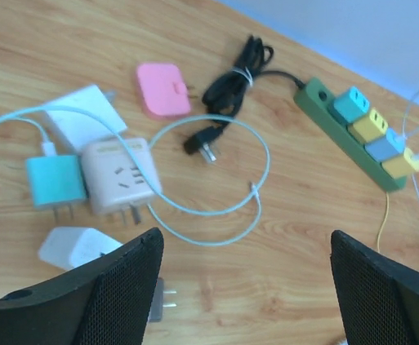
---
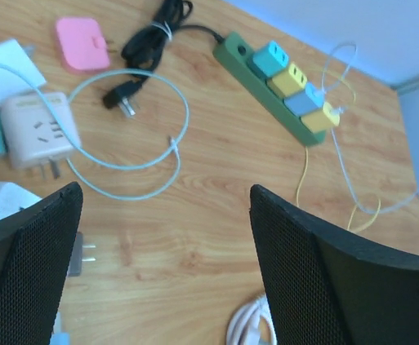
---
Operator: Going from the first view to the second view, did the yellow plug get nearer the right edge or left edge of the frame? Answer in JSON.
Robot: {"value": "left edge"}
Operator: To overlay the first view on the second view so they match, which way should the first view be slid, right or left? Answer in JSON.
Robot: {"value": "left"}
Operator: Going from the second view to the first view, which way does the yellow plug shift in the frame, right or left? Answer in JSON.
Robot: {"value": "right"}
